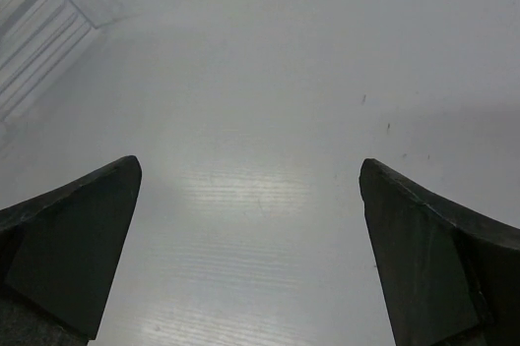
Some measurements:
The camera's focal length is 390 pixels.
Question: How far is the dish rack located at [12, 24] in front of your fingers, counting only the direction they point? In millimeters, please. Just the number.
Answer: 262

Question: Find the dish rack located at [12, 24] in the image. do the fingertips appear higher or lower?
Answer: lower

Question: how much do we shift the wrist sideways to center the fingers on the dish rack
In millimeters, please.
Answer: 267 to the left

